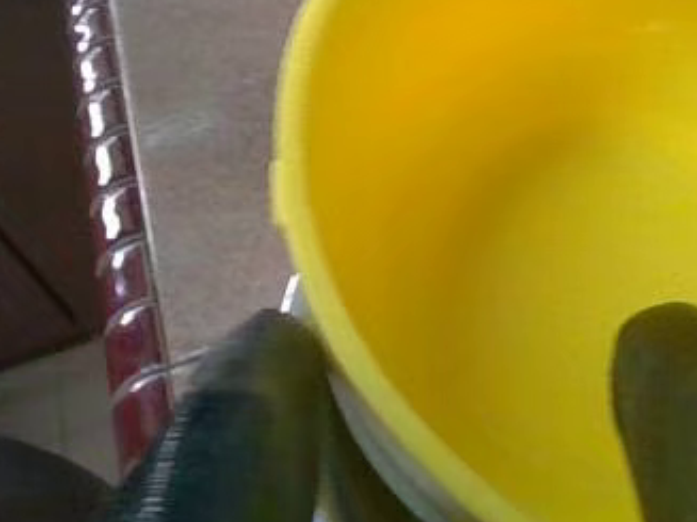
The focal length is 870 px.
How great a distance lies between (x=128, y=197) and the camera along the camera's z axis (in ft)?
0.768

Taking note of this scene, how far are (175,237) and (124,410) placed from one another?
4.9cm

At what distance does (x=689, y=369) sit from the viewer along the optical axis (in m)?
0.077

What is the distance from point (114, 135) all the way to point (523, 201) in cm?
14.2

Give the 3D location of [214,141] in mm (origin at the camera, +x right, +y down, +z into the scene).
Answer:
(-36, -32, 238)

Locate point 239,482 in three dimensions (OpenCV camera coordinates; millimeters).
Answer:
(-8, 17, 66)

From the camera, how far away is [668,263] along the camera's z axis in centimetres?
14.6

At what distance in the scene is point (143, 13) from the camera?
0.278 meters

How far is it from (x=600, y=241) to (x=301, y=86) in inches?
2.71

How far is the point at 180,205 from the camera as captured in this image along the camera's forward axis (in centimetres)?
22.8

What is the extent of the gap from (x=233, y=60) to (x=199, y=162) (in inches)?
1.56

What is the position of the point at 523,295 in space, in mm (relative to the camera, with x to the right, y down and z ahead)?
(30, 6, 143)

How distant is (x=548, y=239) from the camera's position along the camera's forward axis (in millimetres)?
147

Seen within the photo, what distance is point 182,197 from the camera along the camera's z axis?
0.229 m

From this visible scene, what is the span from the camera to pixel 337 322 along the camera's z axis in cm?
9.6

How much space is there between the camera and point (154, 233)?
0.224 meters
